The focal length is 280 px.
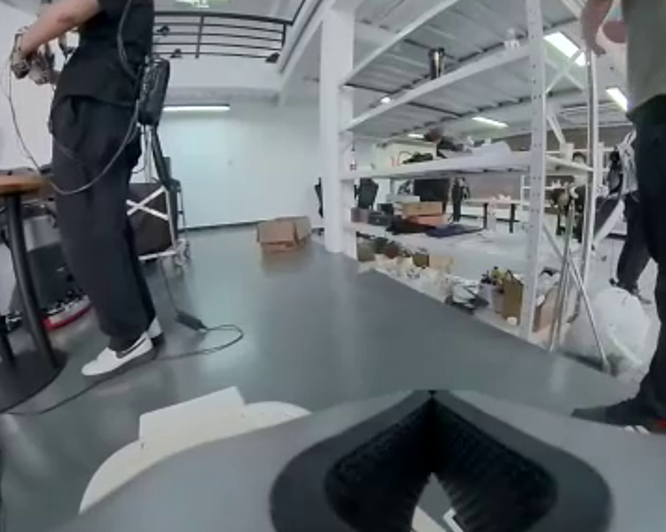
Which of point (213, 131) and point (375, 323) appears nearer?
point (375, 323)

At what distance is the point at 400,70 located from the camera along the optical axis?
6.264ft

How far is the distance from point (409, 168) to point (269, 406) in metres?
1.504

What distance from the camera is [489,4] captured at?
927mm

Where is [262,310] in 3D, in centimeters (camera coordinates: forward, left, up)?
(157.9, 38.6, -24.0)

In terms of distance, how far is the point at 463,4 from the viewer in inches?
38.31

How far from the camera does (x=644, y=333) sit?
2.533 ft

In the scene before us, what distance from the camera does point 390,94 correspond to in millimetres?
2532

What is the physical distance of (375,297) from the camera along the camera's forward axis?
5.200ft

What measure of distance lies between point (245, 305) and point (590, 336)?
1854mm

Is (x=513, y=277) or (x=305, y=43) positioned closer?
(x=513, y=277)

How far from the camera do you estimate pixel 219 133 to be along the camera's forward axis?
5216mm

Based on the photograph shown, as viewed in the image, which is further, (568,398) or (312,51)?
(312,51)

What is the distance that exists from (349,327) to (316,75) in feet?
13.352

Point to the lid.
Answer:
(180,439)

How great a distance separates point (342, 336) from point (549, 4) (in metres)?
1.909

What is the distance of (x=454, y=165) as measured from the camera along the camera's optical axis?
1.177 m

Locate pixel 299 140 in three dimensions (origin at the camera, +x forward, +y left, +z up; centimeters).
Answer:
(569.0, 78.2, 254.2)
